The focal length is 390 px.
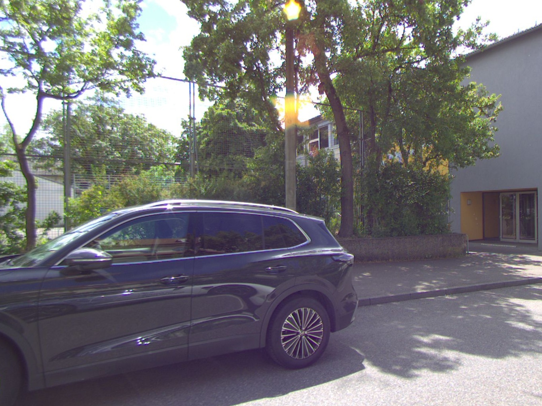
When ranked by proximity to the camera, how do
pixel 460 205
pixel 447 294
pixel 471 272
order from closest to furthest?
1. pixel 447 294
2. pixel 471 272
3. pixel 460 205

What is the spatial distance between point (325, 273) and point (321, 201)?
7494mm

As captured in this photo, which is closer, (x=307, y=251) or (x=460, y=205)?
(x=307, y=251)

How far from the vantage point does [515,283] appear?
345 inches

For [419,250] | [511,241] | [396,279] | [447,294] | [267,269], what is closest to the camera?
[267,269]

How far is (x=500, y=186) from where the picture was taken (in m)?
18.5

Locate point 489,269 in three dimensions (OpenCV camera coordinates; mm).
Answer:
(6007, 1746, 10125)

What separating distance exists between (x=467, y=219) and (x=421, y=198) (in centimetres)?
997

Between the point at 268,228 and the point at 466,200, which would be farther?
the point at 466,200

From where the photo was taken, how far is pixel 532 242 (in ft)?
57.5

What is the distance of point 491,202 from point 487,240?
3755mm

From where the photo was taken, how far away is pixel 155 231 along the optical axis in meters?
4.47

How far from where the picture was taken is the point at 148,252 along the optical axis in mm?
4769

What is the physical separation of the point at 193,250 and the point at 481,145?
15205 mm

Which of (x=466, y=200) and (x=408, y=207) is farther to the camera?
(x=466, y=200)

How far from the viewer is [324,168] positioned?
11.6 meters

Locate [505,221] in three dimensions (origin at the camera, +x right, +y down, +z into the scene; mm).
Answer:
(14436, 1067, 22614)

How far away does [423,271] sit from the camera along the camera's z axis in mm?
9698

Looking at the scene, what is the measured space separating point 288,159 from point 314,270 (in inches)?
249

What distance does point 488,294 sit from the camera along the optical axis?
737 cm

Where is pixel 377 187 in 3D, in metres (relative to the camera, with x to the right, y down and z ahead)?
(3.42, -0.49, 12.33)

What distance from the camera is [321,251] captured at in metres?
4.23

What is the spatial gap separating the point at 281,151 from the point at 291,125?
0.72 metres
